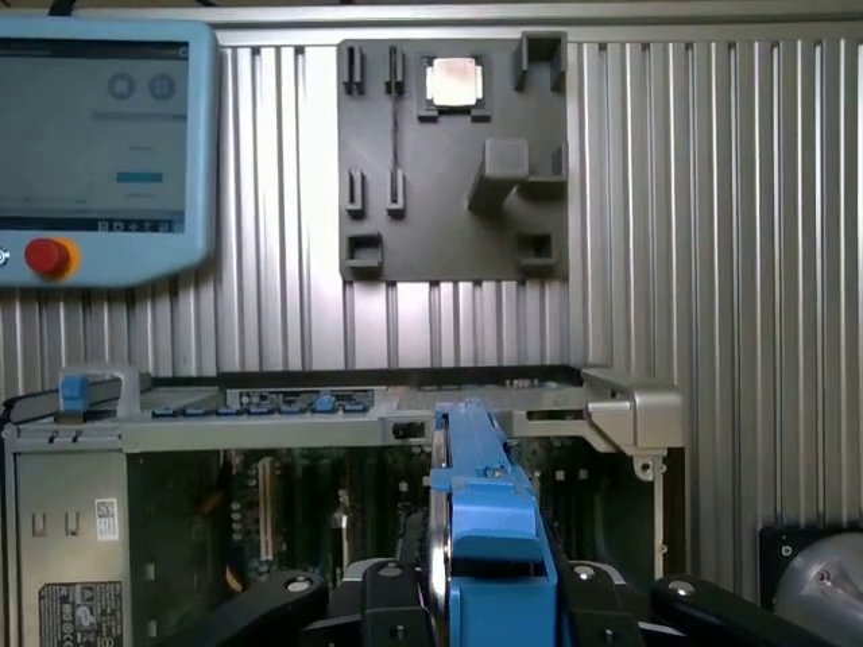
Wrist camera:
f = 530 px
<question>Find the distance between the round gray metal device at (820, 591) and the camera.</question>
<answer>0.463 metres</answer>
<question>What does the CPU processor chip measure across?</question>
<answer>0.048 metres</answer>
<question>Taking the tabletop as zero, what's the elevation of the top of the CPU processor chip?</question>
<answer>0.021 metres</answer>
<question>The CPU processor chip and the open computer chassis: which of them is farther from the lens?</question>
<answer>The CPU processor chip</answer>
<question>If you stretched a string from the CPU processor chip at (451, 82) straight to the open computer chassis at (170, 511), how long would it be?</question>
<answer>0.409 metres</answer>
